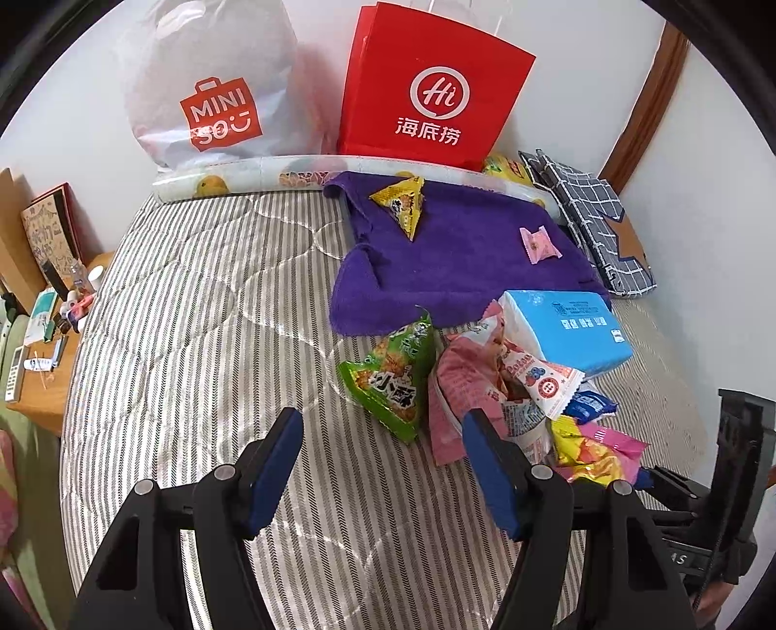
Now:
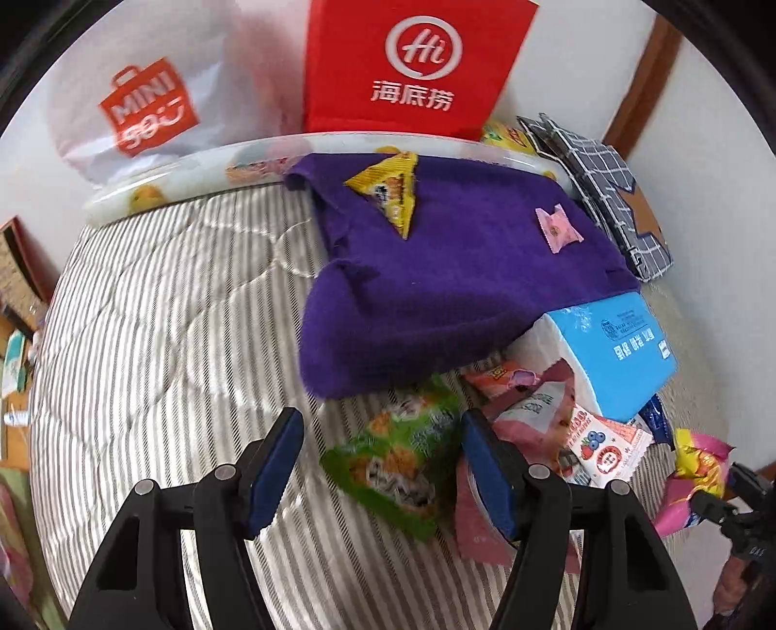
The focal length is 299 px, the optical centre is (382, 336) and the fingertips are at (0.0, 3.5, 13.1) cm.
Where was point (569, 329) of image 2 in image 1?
[522, 302]
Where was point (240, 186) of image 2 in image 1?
[288, 189]
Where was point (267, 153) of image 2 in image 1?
[313, 166]
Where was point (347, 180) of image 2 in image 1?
[372, 194]
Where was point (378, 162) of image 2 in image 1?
[395, 182]
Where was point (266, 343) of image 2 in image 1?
[305, 298]
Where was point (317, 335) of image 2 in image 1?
[344, 294]
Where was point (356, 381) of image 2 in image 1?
[367, 324]
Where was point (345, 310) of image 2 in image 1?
[366, 279]
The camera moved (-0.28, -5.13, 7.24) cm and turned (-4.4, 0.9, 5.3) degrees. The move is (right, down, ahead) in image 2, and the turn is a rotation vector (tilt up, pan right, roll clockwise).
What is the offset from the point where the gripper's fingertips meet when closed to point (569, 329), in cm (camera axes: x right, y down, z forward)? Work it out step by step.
In image 1: (522, 302)
Lens distortion: large, but it mostly cancels out here
With the camera's turn undone = (522, 302) rotated by (4.4, -0.9, -5.3) degrees = (513, 266)
Shift in y = 266 - 329 = -63 px
Pixels from centre = 266 - 336 = -70 px
Depth = (focal length * move down - pixels from centre * move ahead) / shift = (299 * (-5.13) - (-70) * 7.24) / (-63) = (-1533.87 - (-506.8)) / (-63) = -1027.07 / (-63) = 16.3 cm
Right of the camera ≈ 11.8 cm
Down from the camera ≈ -0.5 cm
Offset = (right, down, depth) - fingertips = (11.8, -0.5, 16.3) - (0.0, 3.5, 13.1) = (11.8, -4.0, 3.2) cm
Between the fingers? no
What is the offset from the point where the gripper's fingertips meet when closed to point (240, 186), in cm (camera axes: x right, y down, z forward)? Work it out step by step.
In image 1: (288, 189)
Lens distortion: too large to triangulate
Depth by eye ≈ 24.2 cm
Right of the camera ≈ -14.0 cm
Down from the camera ≈ -14.8 cm
Offset = (right, down, depth) - fingertips = (-14.0, -14.8, 24.2) - (0.0, 3.5, 13.1) = (-14.0, -18.3, 11.1) cm
Between the fingers? no
